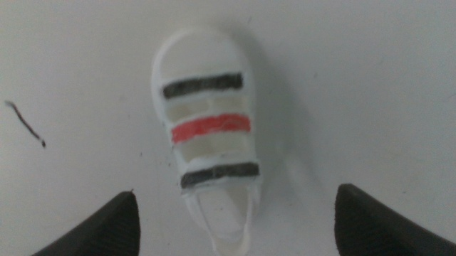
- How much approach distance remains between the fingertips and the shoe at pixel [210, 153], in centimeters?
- About 5.0 cm.
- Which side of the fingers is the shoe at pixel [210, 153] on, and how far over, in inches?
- Probably 0.5 in to the left.
